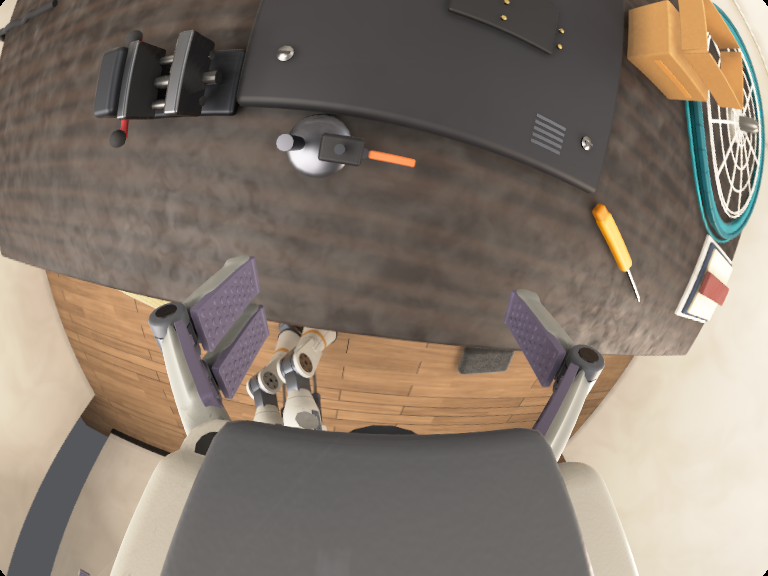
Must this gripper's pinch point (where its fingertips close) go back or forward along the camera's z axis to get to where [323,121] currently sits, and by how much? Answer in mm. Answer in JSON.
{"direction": "forward", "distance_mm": 128}

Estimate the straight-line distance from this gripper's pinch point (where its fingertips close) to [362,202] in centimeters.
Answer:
21.1

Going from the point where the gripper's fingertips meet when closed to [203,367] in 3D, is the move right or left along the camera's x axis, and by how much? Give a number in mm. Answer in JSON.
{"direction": "left", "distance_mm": 46}

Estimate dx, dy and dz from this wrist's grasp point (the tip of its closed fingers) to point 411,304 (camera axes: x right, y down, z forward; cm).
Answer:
(3.6, 1.6, 24.9)

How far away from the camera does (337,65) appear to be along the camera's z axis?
0.729 ft

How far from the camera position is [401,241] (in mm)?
340

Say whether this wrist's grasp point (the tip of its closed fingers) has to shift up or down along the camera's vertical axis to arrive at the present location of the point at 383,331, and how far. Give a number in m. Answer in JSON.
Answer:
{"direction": "down", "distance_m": 0.054}

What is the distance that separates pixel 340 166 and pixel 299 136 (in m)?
0.06

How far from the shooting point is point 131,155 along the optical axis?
249 mm

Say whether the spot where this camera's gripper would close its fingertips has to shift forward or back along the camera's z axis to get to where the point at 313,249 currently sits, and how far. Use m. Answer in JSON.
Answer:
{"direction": "forward", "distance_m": 0.204}

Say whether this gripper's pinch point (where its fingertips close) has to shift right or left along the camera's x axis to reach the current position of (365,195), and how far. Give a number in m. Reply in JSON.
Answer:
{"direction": "left", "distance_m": 0.021}

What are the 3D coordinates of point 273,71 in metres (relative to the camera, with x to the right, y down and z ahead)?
(-0.112, -0.219, 0.217)

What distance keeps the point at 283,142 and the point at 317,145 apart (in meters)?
0.06

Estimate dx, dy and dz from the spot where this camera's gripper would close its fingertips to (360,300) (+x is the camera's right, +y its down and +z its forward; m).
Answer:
(-0.031, 0.010, 0.241)

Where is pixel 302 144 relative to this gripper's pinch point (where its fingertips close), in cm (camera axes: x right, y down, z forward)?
(-8.3, -15.2, 12.6)

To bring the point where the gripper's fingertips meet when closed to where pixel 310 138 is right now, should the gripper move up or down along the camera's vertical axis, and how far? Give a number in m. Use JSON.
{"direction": "up", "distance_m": 0.164}

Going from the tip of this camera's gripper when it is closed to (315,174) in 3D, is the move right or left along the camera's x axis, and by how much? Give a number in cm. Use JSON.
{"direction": "left", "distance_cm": 7.4}

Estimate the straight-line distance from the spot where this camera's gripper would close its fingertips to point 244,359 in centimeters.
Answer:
6.9

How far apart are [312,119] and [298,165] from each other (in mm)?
53

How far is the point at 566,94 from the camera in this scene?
0.779 ft
